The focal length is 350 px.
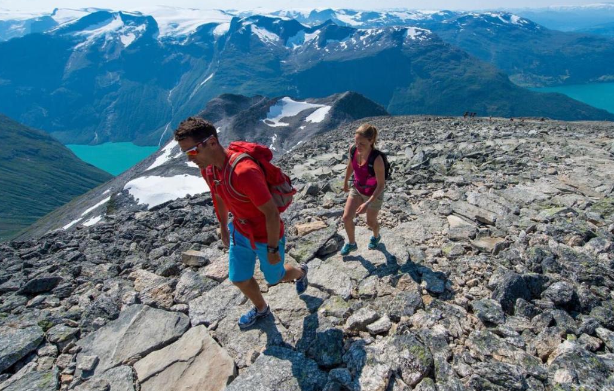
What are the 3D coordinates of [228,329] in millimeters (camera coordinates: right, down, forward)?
(-1298, 2241, 6051)

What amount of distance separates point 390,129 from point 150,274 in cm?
2870

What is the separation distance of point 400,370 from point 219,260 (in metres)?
4.90

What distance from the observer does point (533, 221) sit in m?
8.09

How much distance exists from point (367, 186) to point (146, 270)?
5443mm

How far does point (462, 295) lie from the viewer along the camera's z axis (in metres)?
5.87

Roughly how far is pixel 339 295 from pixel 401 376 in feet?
7.07

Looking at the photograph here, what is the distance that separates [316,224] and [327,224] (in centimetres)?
37

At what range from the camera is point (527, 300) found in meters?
5.46

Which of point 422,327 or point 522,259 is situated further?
point 522,259

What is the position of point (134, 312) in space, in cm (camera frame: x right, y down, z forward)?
(-306, 208, 660)

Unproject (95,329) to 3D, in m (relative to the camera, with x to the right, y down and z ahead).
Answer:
(-3.52, 2.25, 6.28)

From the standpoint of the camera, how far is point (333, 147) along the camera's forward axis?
27533 mm

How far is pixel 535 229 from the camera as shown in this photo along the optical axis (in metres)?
7.59

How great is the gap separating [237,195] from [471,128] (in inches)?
973

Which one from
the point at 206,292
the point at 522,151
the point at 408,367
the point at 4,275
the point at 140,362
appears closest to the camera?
the point at 408,367

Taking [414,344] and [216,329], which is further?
[216,329]

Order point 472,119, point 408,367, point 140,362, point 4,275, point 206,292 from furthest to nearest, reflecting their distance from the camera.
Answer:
1. point 472,119
2. point 4,275
3. point 206,292
4. point 140,362
5. point 408,367

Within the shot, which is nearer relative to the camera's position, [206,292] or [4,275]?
[206,292]

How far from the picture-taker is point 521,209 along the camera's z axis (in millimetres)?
8972

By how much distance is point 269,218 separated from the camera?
4.72m

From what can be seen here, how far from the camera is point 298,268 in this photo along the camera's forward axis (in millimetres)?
6614

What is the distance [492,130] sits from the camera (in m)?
22.8
